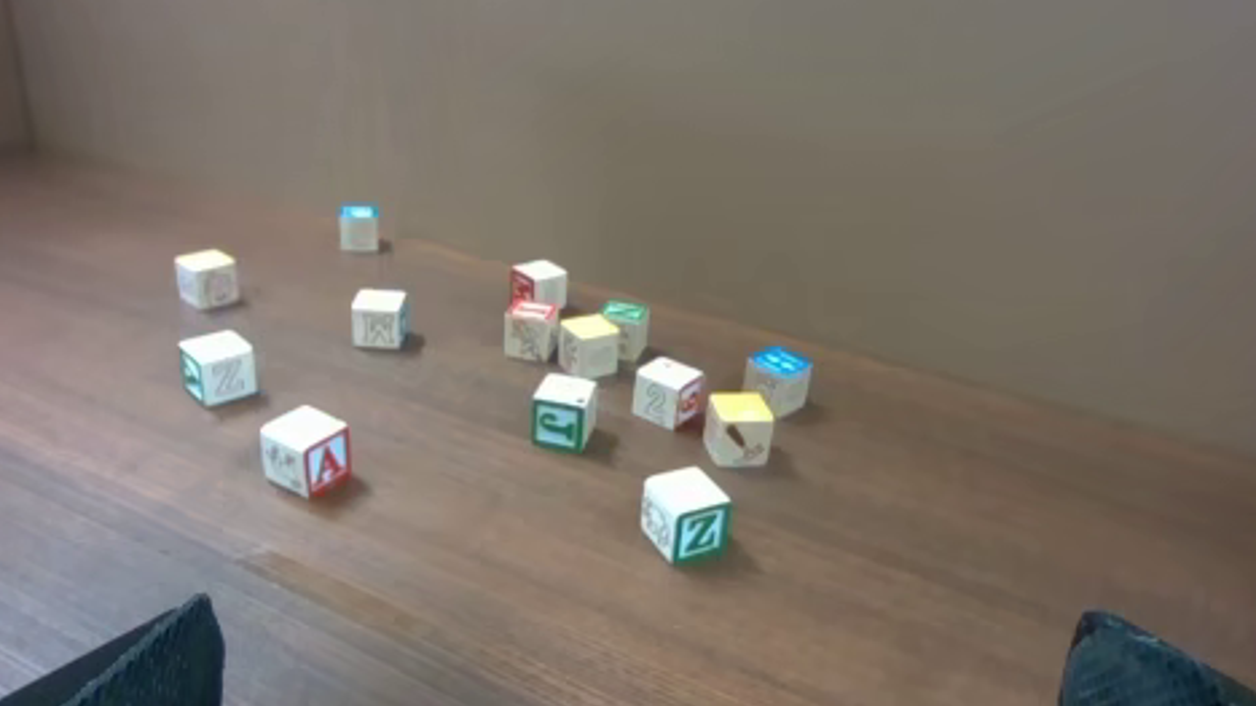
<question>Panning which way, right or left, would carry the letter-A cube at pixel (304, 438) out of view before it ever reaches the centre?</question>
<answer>right</answer>
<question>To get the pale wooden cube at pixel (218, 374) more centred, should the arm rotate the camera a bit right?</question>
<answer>no</answer>
